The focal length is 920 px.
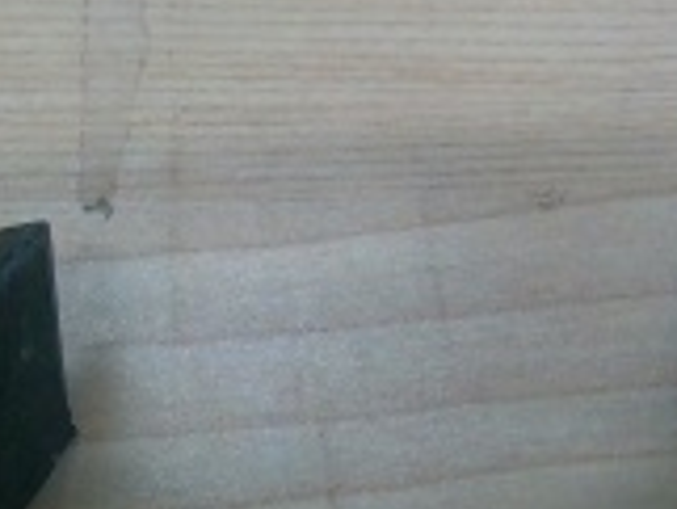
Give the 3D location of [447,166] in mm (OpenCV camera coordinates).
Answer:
(14, -11, 118)

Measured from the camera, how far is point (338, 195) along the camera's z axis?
0.381 feet

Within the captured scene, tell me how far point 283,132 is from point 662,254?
0.050 metres

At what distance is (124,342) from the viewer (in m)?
0.108

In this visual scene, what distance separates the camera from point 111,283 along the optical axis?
0.111 m

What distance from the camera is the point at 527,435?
10.2 cm

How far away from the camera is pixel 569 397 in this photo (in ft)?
0.342

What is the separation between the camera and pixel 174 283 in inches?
4.38

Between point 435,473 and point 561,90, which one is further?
point 561,90

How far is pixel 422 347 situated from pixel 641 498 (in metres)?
0.029

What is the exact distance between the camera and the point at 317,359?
10.7cm

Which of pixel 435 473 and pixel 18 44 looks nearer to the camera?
pixel 435 473

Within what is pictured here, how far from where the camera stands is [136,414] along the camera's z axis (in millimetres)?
104

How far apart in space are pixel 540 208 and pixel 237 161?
0.039 meters

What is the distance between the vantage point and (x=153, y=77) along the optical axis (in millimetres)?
125

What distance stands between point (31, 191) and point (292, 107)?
0.116ft

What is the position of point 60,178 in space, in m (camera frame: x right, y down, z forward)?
(-0.036, -0.010, 0.118)

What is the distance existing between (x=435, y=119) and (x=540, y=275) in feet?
0.084

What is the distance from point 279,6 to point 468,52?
0.028 meters

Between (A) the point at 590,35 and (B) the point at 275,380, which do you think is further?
(A) the point at 590,35

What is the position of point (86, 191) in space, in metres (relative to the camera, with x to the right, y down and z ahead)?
(-0.032, -0.008, 0.117)
